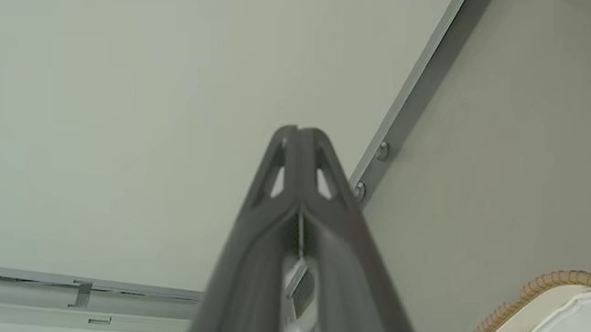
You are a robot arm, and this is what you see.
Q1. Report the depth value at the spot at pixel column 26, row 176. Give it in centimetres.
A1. The depth of the spot at pixel column 26, row 176 is 69.6 centimetres.

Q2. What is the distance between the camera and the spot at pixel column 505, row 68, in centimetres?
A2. From the lens, the spot at pixel column 505, row 68 is about 64.4 centimetres away.

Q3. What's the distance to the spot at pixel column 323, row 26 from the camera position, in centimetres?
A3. In this image, the depth of the spot at pixel column 323, row 26 is roughly 64.1 centimetres.

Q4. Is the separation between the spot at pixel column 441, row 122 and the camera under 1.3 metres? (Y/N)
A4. Y

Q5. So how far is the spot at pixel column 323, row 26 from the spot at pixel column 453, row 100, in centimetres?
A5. Going straight from the spot at pixel column 323, row 26 to the spot at pixel column 453, row 100 covers 25.5 centimetres.

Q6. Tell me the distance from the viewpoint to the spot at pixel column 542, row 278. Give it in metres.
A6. Seen from the camera, the spot at pixel column 542, row 278 lies at a depth of 0.384 metres.

